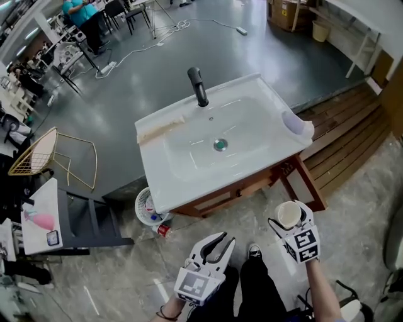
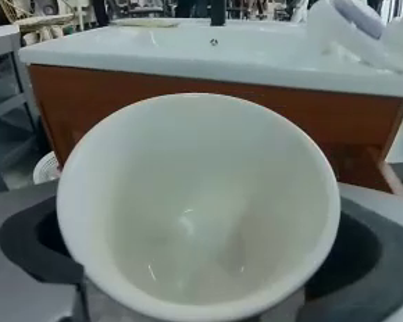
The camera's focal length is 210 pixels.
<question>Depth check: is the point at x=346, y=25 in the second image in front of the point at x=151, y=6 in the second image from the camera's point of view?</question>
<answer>yes</answer>
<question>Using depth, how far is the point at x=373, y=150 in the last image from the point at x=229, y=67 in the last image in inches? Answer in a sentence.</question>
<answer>The distance separating the point at x=373, y=150 in the last image and the point at x=229, y=67 in the last image is roughly 8.3 in.</answer>
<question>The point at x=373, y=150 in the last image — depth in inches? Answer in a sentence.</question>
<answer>Seen from the camera, the point at x=373, y=150 in the last image lies at a depth of 9.1 in.</answer>
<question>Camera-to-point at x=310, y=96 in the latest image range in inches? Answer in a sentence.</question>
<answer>The picture puts the point at x=310, y=96 in the latest image at a depth of 8.6 in.</answer>
